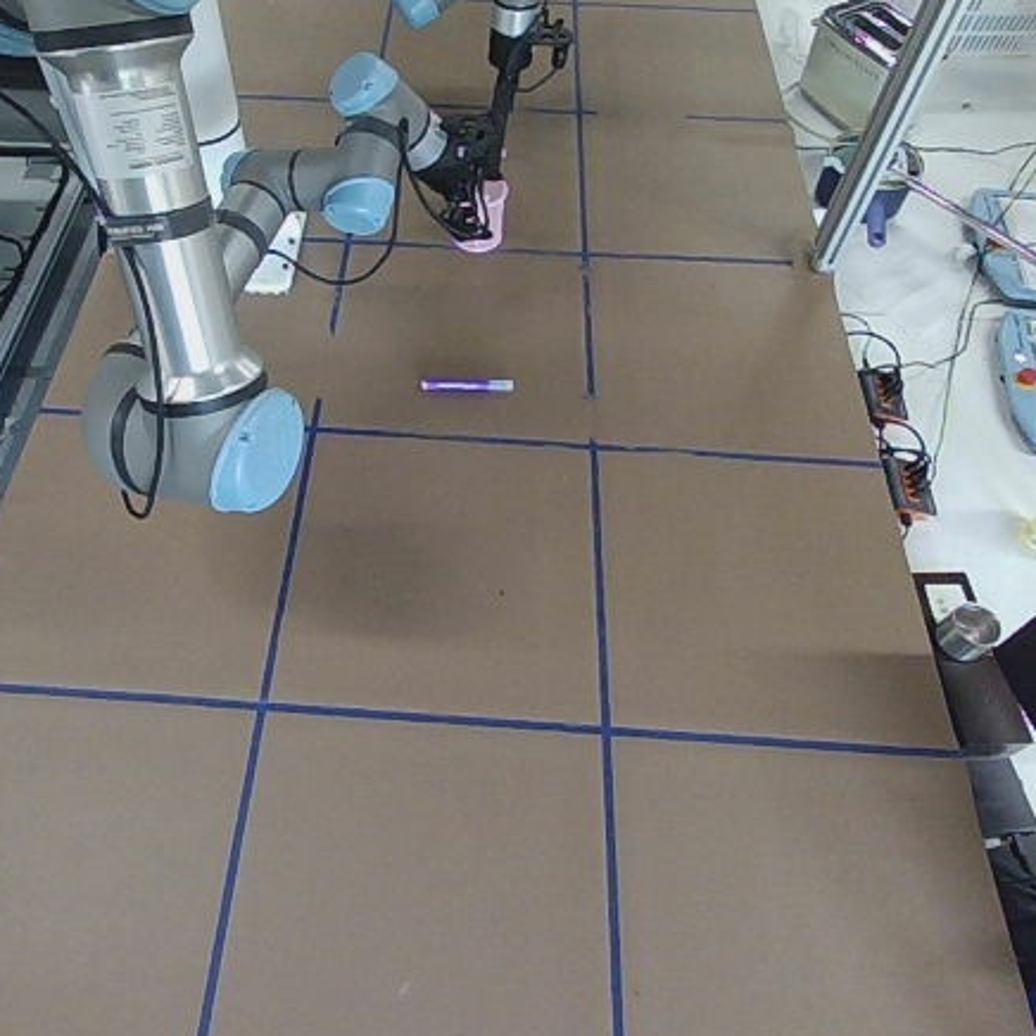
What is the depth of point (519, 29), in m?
1.409
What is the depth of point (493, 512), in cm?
117.6
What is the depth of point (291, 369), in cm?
131.5
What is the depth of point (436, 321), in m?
1.372
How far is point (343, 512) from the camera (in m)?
1.176
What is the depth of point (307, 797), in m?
0.966
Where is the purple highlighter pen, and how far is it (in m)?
(433, 383), 1.290 m
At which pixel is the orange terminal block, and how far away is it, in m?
(906, 474), 1.289 m
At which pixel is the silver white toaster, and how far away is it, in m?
(854, 46), 1.738 m
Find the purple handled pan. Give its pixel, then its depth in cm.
(892, 198), 162.2 cm
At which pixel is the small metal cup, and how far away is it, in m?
(968, 633), 1.085 m
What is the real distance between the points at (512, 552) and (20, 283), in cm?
190.5
